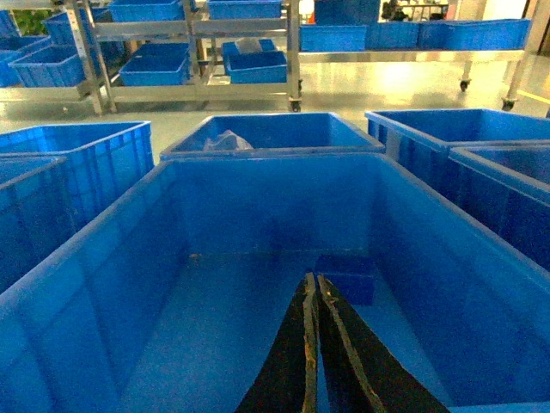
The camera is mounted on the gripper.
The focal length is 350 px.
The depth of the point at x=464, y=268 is 272 millimetres.
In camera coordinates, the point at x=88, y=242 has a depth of 267 millimetres.
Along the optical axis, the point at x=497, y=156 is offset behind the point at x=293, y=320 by 426 millimetres.
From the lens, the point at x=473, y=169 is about 447 millimetres away.
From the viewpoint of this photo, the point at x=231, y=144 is 730 millimetres away.
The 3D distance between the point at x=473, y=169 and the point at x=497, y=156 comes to 95 millimetres.
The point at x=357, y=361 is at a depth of 68 millimetres.
